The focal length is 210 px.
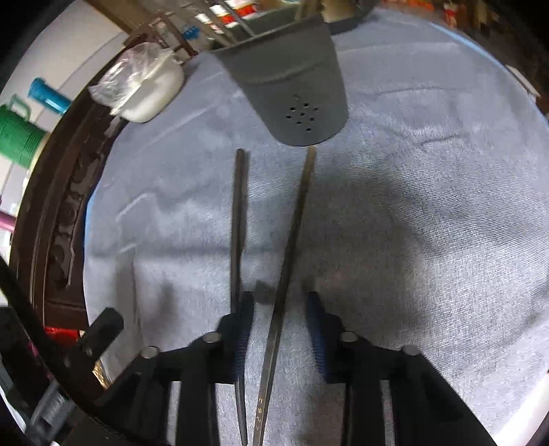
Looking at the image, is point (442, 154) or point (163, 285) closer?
point (442, 154)

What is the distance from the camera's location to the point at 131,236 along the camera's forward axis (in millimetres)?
227

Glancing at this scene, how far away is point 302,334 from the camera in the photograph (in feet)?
0.408

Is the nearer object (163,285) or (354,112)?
(354,112)

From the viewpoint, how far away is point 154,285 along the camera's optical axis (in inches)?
7.37

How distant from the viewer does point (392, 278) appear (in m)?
0.112

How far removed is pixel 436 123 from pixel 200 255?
0.234 m

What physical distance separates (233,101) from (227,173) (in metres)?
0.116

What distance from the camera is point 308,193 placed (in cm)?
14.7

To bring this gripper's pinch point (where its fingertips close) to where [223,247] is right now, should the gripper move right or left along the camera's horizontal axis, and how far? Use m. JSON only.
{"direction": "left", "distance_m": 0.044}

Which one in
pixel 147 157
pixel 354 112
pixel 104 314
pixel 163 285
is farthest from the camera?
pixel 147 157

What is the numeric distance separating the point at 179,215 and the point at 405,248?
0.197 metres

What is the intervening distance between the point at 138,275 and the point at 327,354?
222 millimetres

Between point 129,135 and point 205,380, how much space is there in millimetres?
531

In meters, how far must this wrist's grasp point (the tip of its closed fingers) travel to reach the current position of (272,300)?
0.009

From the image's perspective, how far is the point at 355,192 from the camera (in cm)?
13.3

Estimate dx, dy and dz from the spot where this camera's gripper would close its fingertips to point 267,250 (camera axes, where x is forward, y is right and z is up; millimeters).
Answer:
(18, -8, 31)

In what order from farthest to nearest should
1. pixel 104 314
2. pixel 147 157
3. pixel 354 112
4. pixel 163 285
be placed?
1. pixel 147 157
2. pixel 163 285
3. pixel 354 112
4. pixel 104 314

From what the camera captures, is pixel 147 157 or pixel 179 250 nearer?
pixel 179 250

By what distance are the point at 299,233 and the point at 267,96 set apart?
9.4 centimetres

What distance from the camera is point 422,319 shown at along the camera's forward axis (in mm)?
98

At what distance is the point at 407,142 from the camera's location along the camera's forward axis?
125 mm

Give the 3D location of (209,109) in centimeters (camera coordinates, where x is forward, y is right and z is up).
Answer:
(23.1, -9.1, 17.7)

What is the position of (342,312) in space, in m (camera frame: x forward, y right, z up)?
(0.119, 0.039, -0.043)

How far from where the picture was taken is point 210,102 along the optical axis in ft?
0.776

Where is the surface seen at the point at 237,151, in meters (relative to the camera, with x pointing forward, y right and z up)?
(0.183, -0.038, 0.085)

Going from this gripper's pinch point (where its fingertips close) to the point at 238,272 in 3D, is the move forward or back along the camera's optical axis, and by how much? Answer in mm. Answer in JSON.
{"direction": "forward", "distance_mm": 21}
